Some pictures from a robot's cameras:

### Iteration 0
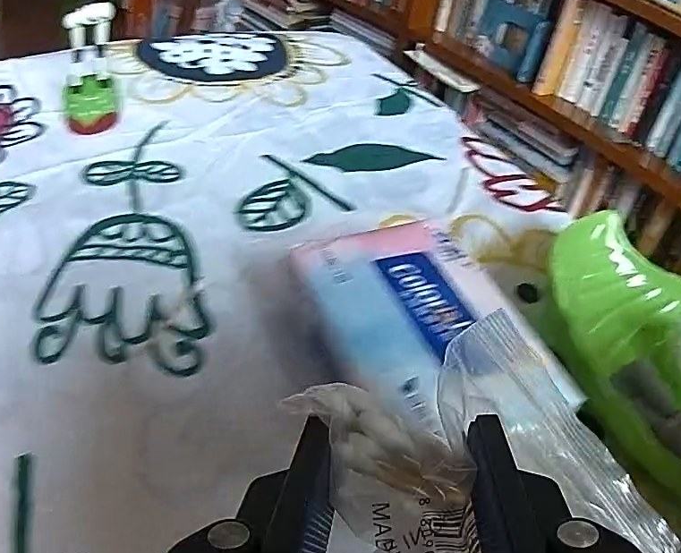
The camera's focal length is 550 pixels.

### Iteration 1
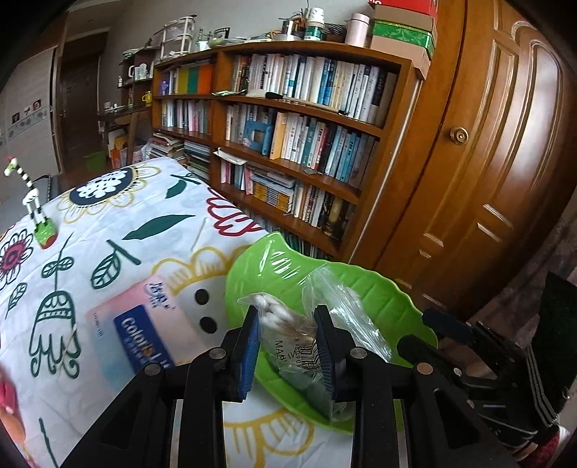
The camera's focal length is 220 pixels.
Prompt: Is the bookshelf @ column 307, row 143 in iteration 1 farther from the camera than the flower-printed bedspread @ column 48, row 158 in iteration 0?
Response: Yes.

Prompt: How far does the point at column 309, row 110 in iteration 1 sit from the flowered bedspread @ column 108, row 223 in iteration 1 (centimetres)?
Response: 69.6 centimeters.

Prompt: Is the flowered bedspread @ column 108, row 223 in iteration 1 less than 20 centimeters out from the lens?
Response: No.

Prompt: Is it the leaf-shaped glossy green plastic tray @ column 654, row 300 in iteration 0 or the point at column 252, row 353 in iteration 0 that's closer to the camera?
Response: The point at column 252, row 353 in iteration 0.

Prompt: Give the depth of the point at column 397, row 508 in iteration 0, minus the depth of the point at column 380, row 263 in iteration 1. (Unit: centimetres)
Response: -91.5 centimeters.

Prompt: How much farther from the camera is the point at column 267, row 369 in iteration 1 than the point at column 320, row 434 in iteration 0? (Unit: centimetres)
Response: 3.5 centimeters.

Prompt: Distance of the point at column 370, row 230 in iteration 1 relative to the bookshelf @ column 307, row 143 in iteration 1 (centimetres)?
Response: 48.7 centimeters.

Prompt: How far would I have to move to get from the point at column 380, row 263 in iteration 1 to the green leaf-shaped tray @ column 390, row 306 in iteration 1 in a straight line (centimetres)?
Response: 87.2 centimeters.

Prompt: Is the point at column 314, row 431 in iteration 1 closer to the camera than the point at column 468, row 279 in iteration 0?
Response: Yes.

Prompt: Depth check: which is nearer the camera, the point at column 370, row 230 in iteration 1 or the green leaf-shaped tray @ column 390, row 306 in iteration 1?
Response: The green leaf-shaped tray @ column 390, row 306 in iteration 1.

